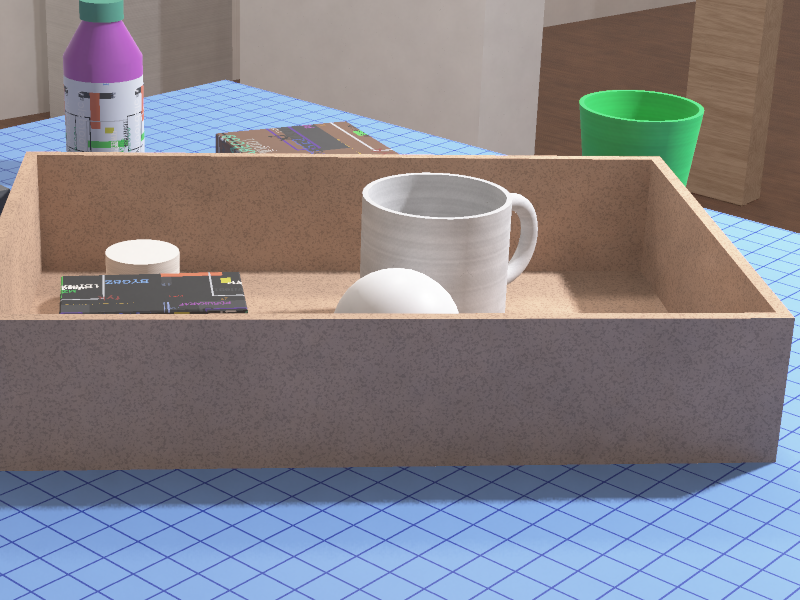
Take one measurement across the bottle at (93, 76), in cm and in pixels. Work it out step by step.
Real size: about 5.3 cm
Opposite edges: (63, 77), (142, 75)
Size in pixels = sqrt((142 - 63)^2 + (77 - 75)^2) = 79 px
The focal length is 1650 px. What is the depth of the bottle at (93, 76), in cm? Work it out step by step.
Distance from the camera = focal length * real size / size in pixels = 1650 * 5.3 / 79 = 110.7 cm
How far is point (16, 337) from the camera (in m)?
0.732
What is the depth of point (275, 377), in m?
0.751
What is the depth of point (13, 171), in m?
1.177
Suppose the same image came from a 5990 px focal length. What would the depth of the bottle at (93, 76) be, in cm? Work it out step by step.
Distance from the camera = focal length * real size / size in pixels = 5990 * 5.3 / 79 = 401.9 cm
